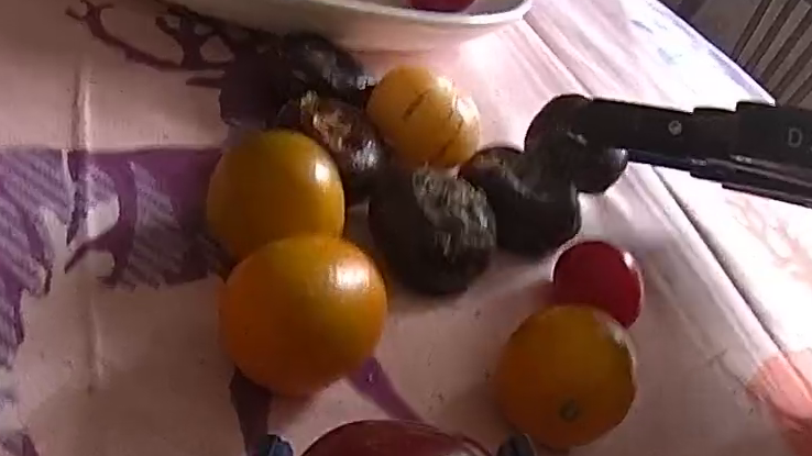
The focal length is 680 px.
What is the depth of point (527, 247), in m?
0.228
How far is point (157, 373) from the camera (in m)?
0.152
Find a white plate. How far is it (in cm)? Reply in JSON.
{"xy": [365, 14], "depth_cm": 23.5}
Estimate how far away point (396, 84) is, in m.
0.220
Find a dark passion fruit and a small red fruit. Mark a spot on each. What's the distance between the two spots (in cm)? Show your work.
Dark passion fruit: at (432, 228), depth ≈ 19.0 cm
Small red fruit: at (592, 273), depth ≈ 20.5 cm
Difference across the image ≈ 5.3 cm
Depth difference = 20.5 - 19.0 = 1.5 cm
Straight-line distance = √(difference across the image² + depth difference²) = √(5.3² + 1.5²) = 5.5 cm
